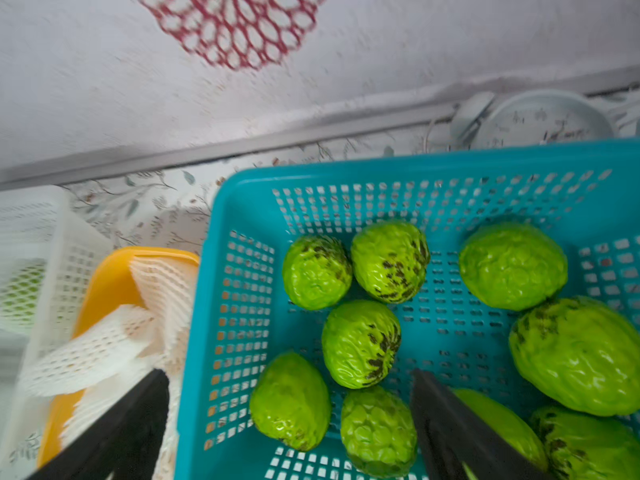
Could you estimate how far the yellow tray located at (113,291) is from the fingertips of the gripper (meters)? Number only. 0.316
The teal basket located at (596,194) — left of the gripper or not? No
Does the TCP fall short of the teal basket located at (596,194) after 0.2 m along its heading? No
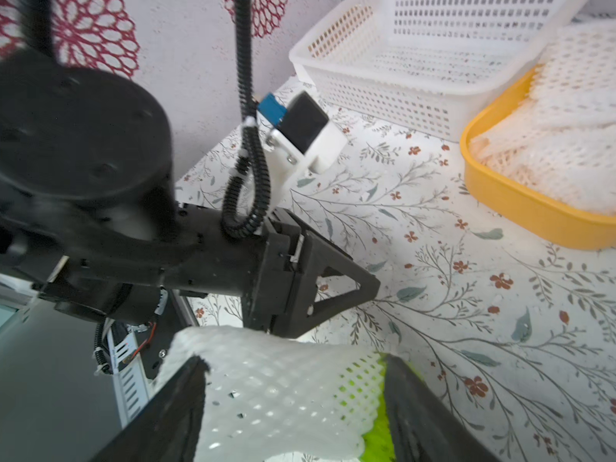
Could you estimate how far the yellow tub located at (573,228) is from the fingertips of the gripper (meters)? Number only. 0.272
